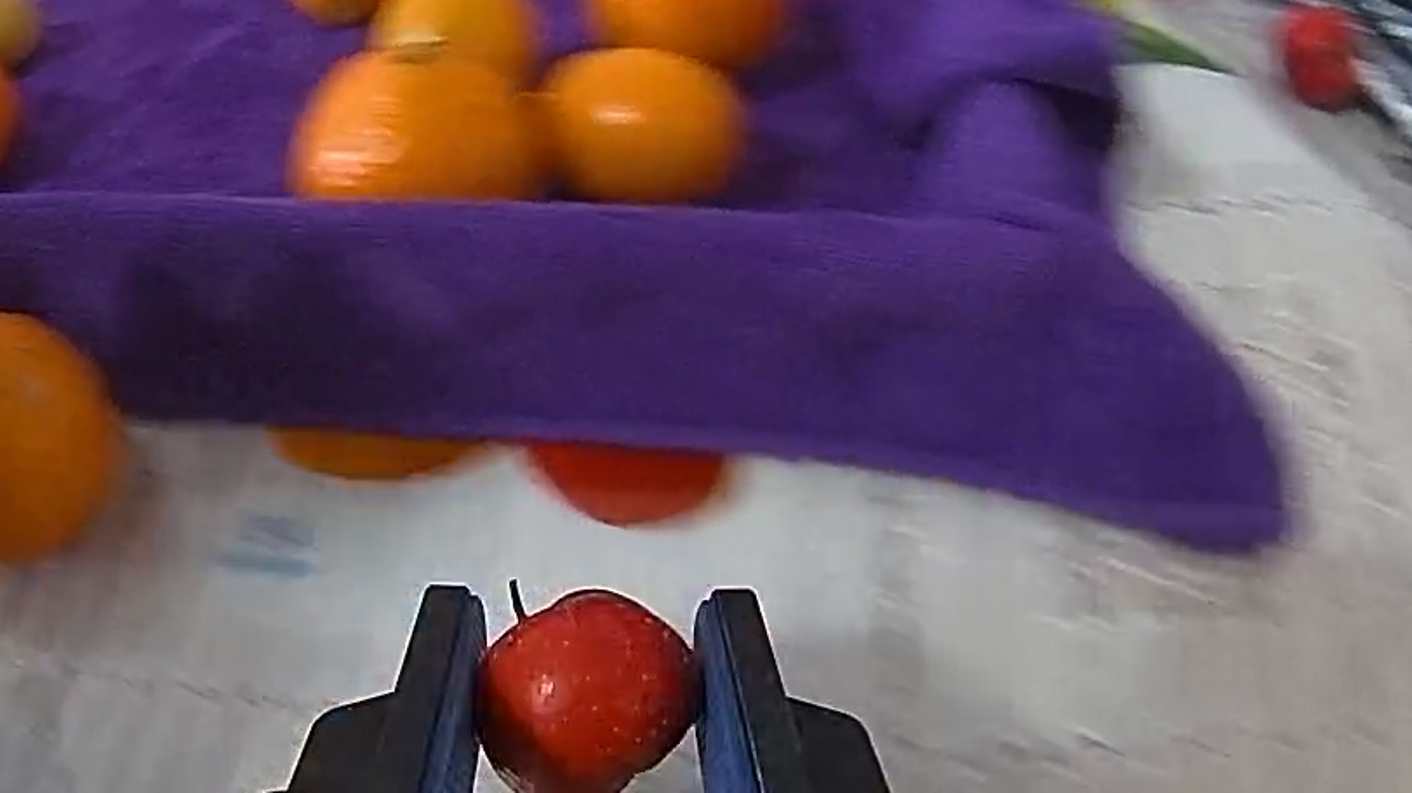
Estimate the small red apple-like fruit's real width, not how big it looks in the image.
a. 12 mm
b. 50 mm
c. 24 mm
c.
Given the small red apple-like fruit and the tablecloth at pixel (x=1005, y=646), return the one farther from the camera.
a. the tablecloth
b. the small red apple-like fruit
a.
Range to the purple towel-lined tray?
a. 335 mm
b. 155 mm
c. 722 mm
b.
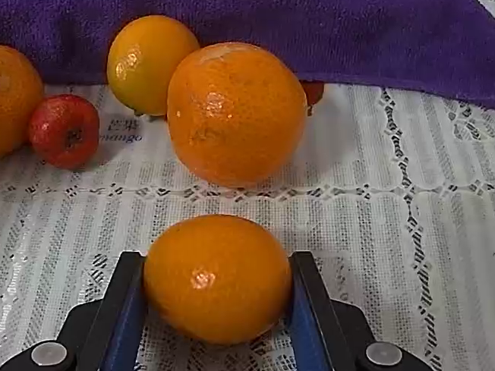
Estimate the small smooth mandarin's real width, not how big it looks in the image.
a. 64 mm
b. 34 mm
b.
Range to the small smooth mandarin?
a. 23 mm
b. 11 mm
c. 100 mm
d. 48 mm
c.
